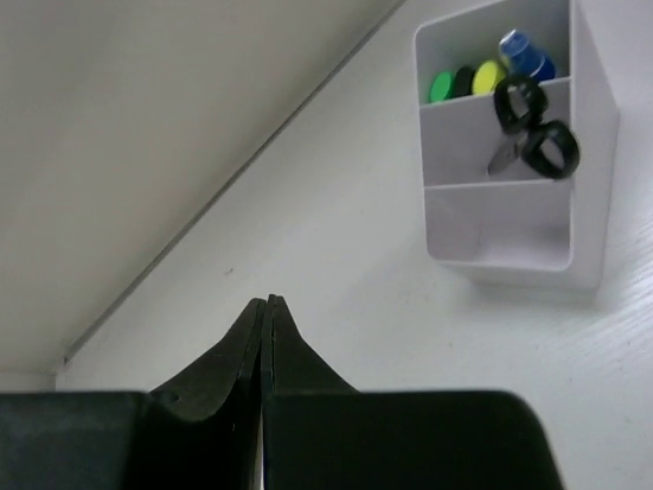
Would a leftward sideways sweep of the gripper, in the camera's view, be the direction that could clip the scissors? no
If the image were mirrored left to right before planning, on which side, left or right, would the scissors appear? left
